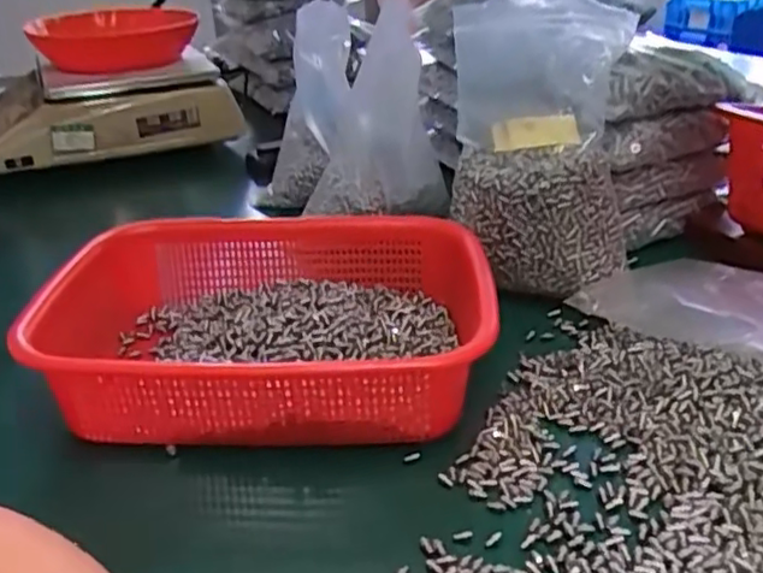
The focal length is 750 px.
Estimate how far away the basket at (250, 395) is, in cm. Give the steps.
Opposite edges: (5, 336), (499, 327)
Real size ≈ 33.3 cm
Size in the image = √((499 − 5)² + (336 − 327)²) = 494 px
Distance from the camera = focal length × real size / size in the image = 750 × 33.3 / 494 = 50.6 cm
